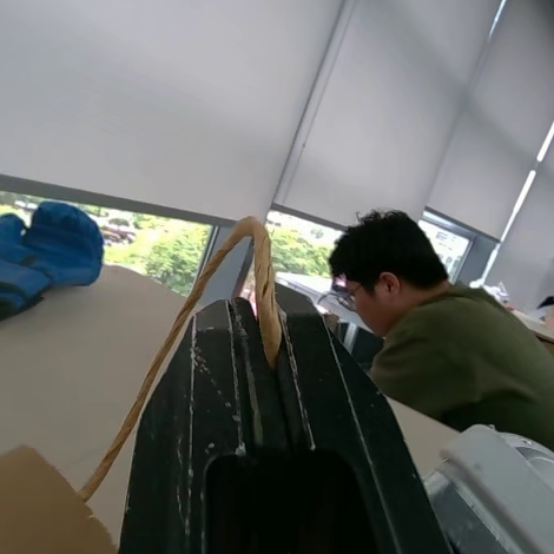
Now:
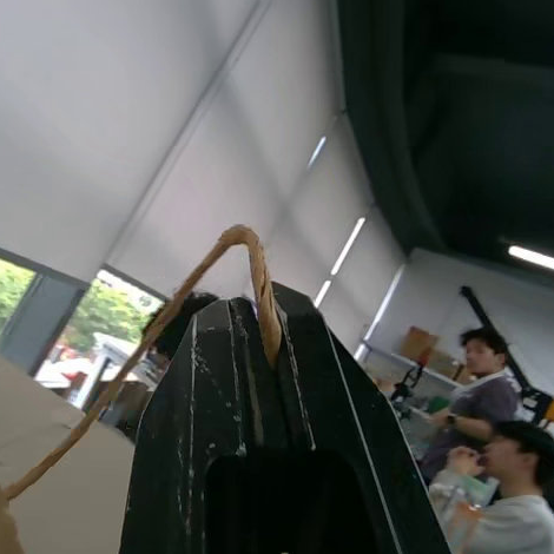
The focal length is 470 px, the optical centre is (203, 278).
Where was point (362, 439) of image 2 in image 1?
on the gripper
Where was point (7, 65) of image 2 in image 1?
[151, 37]
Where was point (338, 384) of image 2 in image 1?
on the gripper
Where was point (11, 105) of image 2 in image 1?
[162, 74]
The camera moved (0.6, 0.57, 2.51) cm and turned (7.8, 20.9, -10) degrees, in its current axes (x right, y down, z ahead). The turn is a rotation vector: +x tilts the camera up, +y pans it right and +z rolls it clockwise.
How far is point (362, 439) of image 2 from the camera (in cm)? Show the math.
Match in image 1: it moves with the camera, so can't triangulate
Estimated depth ~ 5.8 cm
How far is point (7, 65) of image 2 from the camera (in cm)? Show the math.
Match in image 1: (151, 37)
Lens distortion: small
Corrected for the turn = (151, 37) rotated by (-7.8, -20.9, 10) degrees = (13, 74)
Parallax in y = 74 - 65 = 9 px, too small to triangulate
Estimated depth ~ 87.9 cm
